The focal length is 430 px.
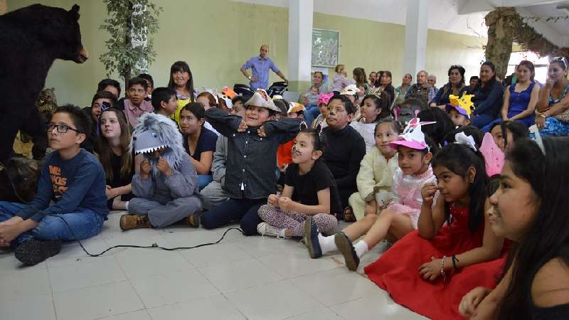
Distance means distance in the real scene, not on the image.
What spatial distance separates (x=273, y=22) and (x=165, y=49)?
2638mm

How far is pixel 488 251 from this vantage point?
6.23 ft

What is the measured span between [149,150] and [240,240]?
873mm

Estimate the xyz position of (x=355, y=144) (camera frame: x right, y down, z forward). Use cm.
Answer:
(57, -13, 344)

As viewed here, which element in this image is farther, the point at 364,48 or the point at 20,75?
the point at 364,48

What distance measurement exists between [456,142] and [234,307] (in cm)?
150

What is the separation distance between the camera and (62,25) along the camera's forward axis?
3.13 metres

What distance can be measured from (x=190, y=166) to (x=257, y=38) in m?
6.99

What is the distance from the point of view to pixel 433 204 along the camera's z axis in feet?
7.48

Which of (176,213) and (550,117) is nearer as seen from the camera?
(176,213)

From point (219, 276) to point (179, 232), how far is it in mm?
850

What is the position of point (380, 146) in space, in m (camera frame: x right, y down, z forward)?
(0.70, -0.10, 3.12)

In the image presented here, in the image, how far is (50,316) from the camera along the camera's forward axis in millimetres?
1890

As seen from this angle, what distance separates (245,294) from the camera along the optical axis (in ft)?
6.92

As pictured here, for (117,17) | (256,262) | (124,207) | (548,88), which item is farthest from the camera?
(117,17)

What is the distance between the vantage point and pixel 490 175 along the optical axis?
8.01ft

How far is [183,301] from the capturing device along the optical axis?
203 cm

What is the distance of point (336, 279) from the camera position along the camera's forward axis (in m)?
2.28

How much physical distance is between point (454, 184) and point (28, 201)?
9.15 feet

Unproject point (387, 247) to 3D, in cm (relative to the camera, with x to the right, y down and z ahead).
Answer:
(67, 57, 278)

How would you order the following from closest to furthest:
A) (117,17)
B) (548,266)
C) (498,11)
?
(548,266) → (117,17) → (498,11)

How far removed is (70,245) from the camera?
8.96 feet

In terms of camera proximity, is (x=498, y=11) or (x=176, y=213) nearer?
(x=176, y=213)
